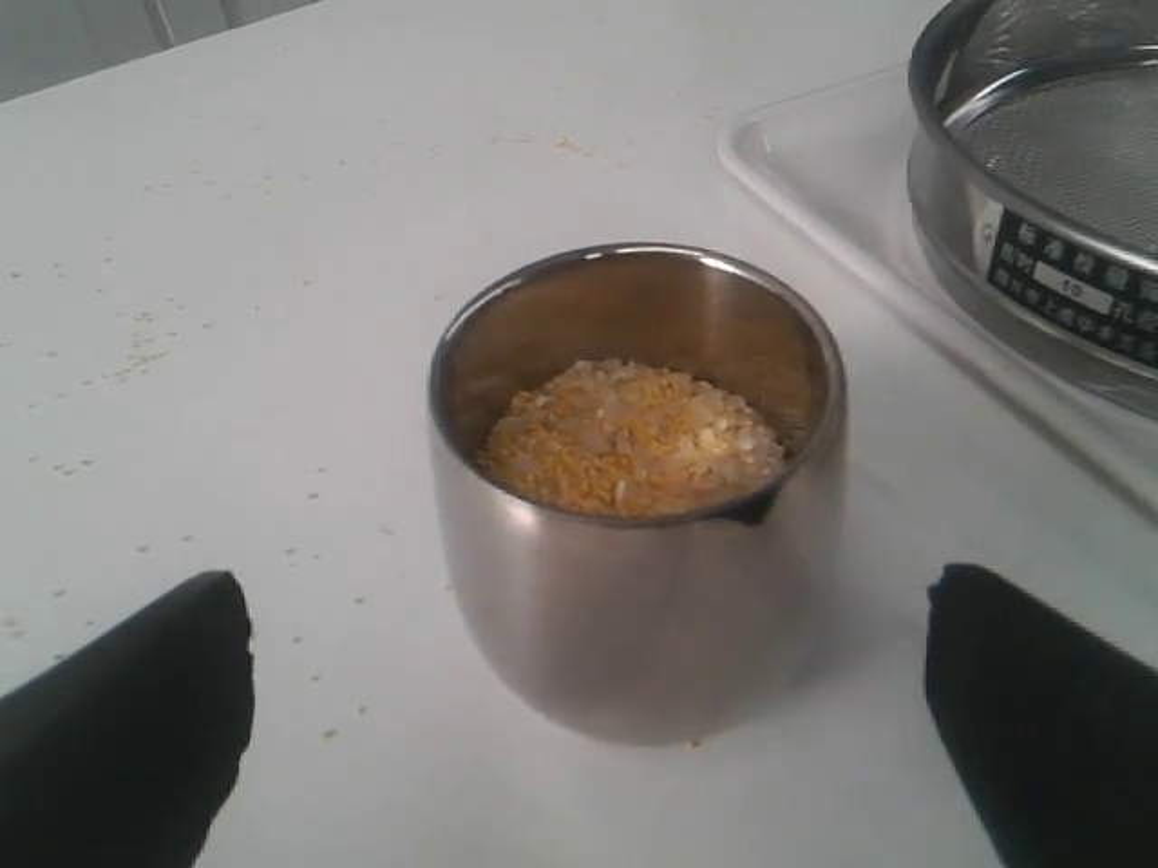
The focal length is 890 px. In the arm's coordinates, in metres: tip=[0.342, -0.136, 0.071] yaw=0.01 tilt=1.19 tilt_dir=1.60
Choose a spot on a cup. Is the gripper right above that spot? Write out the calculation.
Cup: pixel (641, 632)
Going straight down, the gripper lands at: (604, 840)
Gap right in the picture ~ 0.008 m
Gap up in the picture ~ 0.013 m
Picture right, in the arm's axes = (cos(yaw), sin(yaw)) = (cos(0.01), sin(0.01)) = (1.000, 0.010)
Picture up, in the arm's axes = (-sin(yaw), cos(yaw)) = (-0.010, 1.000)
Move = gap right * picture right + gap up * picture up = 0.008 * (1.000, 0.010) + 0.013 * (-0.010, 1.000) = (0.008, 0.013) m
New position = tip + move = (0.342, -0.136) + (0.008, 0.013) = (0.350, -0.123) m
Length of the move = sqrt(0.008**2 + 0.013**2) = 0.015 m
Lined up (within 0.02 m)? 0.015 < 0.02, so yes
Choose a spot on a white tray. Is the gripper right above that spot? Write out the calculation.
White tray: pixel (822, 154)
Going straight down, the gripper lands at: (604, 840)
Gap right in the picture ~ 0.086 m
Gap up in the picture ~ 0.236 m
Picture right, in the arm's axes = (cos(yaw), sin(yaw)) = (cos(0.01), sin(0.01)) = (1.000, 0.010)
Picture up, in the arm's axes = (-sin(yaw), cos(yaw)) = (-0.010, 1.000)
Move = gap right * picture right + gap up * picture up = 0.086 * (1.000, 0.010) + 0.236 * (-0.010, 1.000) = (0.084, 0.237) m
New position = tip + move = (0.342, -0.136) + (0.084, 0.237) = (0.426, 0.101) m
Length of the move = sqrt(0.084**2 + 0.237**2) = 0.251 m
Lined up (within 0.02 m)? 0.251 >= 0.02, so no
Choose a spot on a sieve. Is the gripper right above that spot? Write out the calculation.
Sieve: pixel (1035, 91)
Going straight down, the gripper lands at: (604, 840)
Gap right in the picture ~ 0.167 m
Gap up in the picture ~ 0.256 m
Picture right, in the arm's axes = (cos(yaw), sin(yaw)) = (cos(0.01), sin(0.01)) = (1.000, 0.010)
Picture up, in the arm's axes = (-sin(yaw), cos(yaw)) = (-0.010, 1.000)
Move = gap right * picture right + gap up * picture up = 0.167 * (1.000, 0.010) + 0.256 * (-0.010, 1.000) = (0.164, 0.258) m
New position = tip + move = (0.342, -0.136) + (0.164, 0.258) = (0.506, 0.122) m
Length of the move = sqrt(0.164**2 + 0.258**2) = 0.306 m
Lined up (within 0.02 m)? 0.306 >= 0.02, so no
